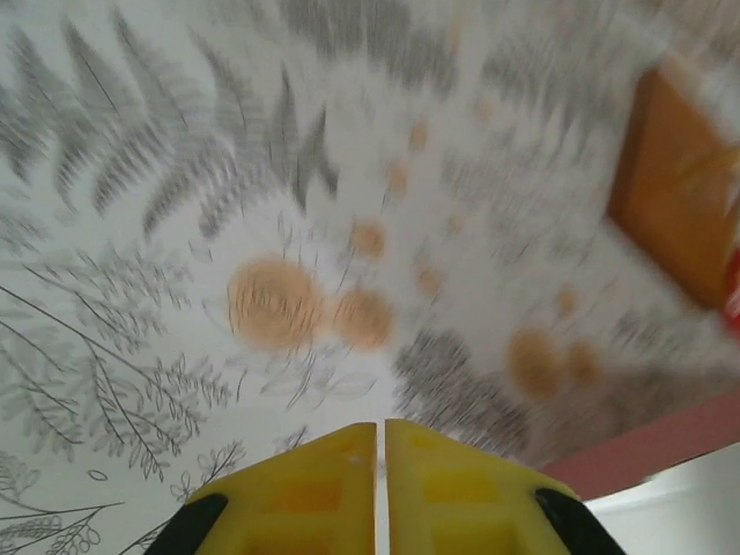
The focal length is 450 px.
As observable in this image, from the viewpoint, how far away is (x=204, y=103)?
198 millimetres

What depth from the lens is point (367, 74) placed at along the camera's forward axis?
0.825ft

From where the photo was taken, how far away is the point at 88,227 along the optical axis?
6.38 inches

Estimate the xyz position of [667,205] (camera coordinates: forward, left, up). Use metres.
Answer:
(0.341, -0.225, 0.056)

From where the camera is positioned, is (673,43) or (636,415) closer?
(636,415)

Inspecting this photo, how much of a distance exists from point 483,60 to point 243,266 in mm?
231

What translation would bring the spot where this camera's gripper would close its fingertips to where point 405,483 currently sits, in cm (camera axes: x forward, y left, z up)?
(-2.7, -0.3, 0.4)

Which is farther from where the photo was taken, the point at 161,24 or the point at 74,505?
the point at 161,24

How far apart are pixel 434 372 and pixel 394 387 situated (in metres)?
0.023

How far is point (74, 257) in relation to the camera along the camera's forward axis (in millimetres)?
157

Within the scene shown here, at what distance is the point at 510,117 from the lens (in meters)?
0.305

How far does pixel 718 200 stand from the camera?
390 mm

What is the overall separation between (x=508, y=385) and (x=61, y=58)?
0.248 meters

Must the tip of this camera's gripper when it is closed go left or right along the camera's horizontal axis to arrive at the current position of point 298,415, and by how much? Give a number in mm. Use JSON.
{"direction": "left", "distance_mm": 32}

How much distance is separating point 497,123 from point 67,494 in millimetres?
292

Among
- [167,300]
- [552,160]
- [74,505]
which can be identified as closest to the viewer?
[74,505]

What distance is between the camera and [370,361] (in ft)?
0.662

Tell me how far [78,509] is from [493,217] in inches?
9.22

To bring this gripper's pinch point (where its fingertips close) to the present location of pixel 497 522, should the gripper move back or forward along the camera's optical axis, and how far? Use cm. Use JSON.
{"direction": "back", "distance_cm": 3.5}

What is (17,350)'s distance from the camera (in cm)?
14.2

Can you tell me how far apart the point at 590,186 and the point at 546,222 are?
0.222 feet

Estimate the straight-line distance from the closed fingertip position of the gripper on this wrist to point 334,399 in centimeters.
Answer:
9.8

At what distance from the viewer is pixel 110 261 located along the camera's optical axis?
162 millimetres

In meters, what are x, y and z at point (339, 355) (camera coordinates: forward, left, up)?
(0.195, 0.015, -0.033)

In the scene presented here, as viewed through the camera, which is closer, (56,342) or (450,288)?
(56,342)

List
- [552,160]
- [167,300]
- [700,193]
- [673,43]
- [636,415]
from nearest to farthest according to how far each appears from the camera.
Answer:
[167,300], [636,415], [552,160], [700,193], [673,43]

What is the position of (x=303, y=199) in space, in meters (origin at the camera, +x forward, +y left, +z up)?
(0.209, 0.033, 0.036)
